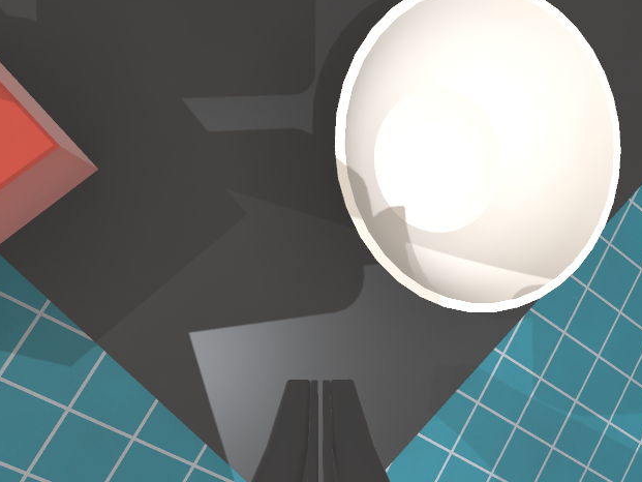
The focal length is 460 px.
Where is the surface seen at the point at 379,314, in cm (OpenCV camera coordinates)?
(2.3, 2.8, 17.7)

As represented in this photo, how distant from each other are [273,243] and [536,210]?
0.101 m

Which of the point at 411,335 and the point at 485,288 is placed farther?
the point at 411,335

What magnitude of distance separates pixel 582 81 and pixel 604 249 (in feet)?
0.272

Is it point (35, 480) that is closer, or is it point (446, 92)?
point (35, 480)

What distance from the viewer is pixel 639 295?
0.214 m

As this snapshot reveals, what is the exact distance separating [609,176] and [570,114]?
0.027 meters

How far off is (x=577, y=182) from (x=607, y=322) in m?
0.079

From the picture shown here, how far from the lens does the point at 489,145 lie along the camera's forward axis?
0.183m

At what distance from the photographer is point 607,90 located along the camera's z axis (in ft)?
0.523

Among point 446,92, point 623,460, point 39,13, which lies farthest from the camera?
point 623,460

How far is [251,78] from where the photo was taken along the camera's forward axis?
0.161 m

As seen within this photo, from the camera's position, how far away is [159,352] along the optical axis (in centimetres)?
15.6

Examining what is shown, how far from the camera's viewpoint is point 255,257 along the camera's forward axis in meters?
0.163

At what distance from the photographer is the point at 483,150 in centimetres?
18.3

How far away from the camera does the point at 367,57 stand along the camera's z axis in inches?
5.41

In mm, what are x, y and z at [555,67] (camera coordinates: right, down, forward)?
(84, -62, 165)

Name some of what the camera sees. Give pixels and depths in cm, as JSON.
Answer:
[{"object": "bowl", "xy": [478, 148], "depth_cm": 18.2}]
